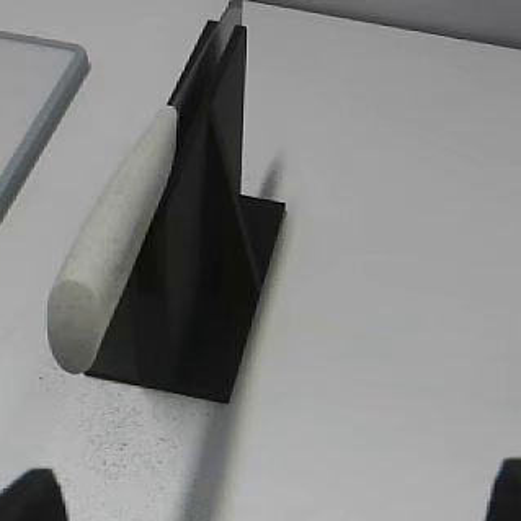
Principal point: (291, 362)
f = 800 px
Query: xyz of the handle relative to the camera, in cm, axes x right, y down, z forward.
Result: (-6.3, -3.0, 26.3)
